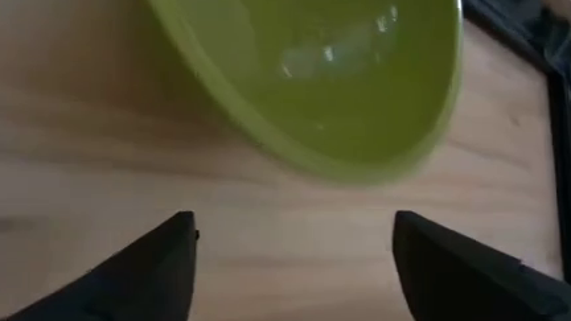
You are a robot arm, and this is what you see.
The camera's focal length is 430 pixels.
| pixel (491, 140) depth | 44.4 cm |
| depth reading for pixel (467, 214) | 39.0 cm |
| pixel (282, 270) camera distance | 22.9 cm |
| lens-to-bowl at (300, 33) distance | 23.5 cm |
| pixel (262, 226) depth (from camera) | 22.3 cm |
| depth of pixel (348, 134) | 19.7 cm |
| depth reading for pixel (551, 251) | 55.0 cm |
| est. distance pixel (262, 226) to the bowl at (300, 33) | 10.7 cm |
